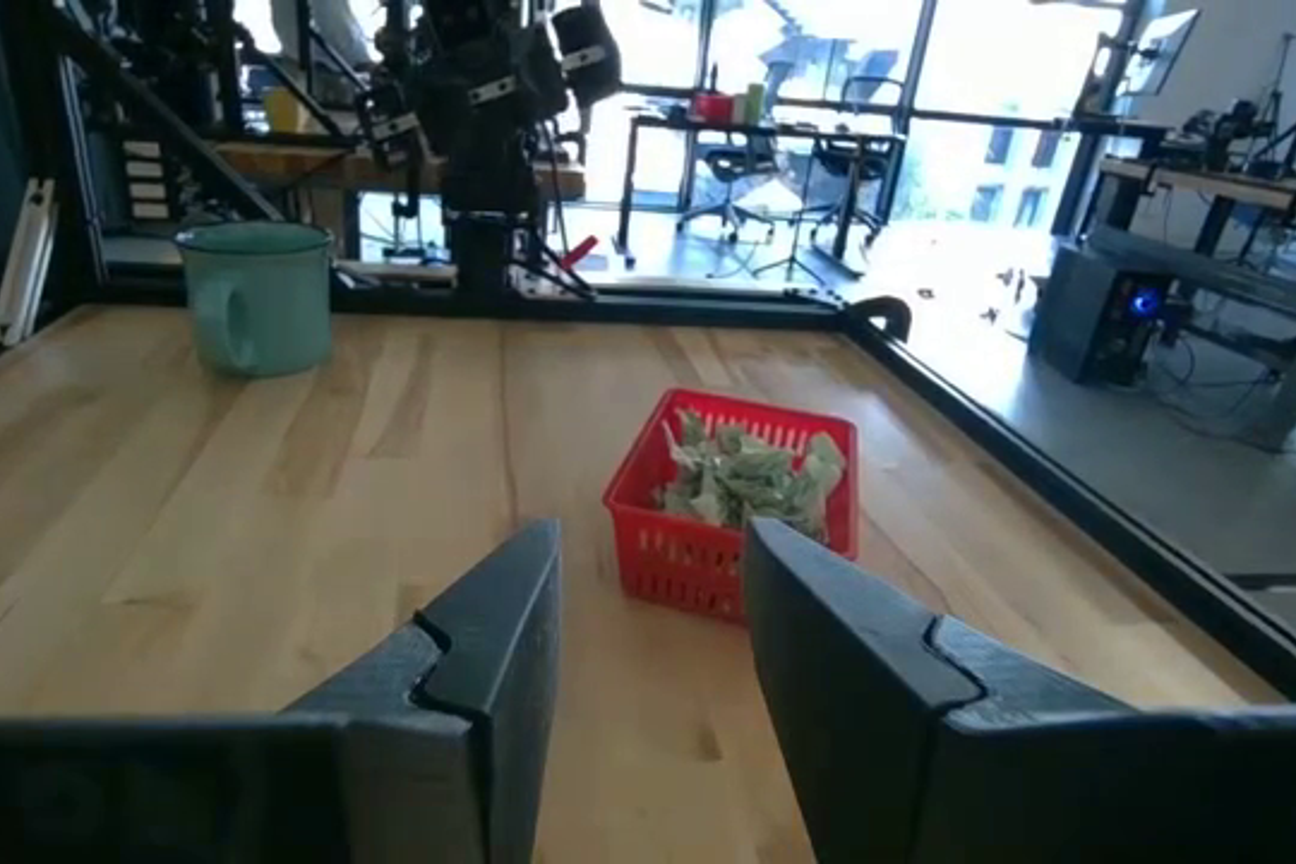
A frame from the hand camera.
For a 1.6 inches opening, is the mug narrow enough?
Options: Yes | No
No
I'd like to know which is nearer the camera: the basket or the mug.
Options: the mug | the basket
the basket
